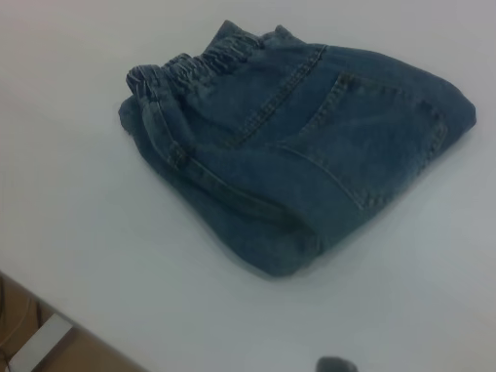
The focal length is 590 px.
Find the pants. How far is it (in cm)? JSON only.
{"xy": [303, 147], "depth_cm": 49.8}
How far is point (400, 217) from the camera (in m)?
0.524
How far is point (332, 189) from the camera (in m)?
0.473
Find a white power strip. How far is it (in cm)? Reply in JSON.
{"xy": [39, 349], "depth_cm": 149.5}
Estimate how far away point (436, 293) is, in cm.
48.2
